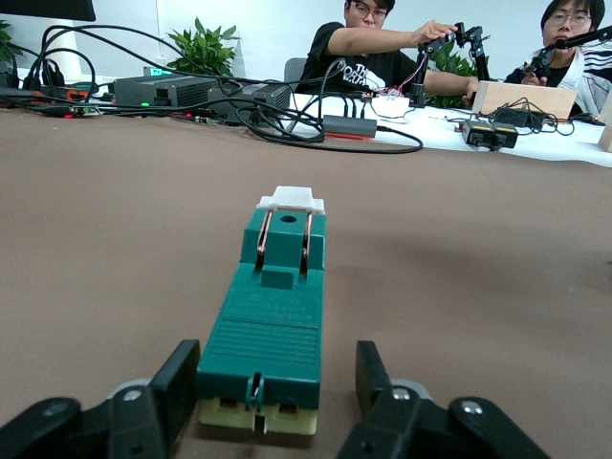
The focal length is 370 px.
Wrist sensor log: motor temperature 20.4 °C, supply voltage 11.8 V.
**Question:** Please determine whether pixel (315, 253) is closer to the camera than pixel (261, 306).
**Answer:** Nope

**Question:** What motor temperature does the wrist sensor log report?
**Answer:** The reported motor temperature is 20.4 °C.

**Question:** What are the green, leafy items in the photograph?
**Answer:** Leafy plants

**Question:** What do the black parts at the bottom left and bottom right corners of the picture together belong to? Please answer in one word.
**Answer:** Gripper

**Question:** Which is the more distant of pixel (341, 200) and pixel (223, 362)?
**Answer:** Pixel (341, 200) is the farther one.

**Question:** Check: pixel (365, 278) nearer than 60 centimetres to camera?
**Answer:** Yep

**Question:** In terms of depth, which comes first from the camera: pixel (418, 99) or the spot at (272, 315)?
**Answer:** The spot at (272, 315) is nearer the lens.

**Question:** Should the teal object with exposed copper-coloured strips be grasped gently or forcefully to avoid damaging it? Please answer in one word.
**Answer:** Gently

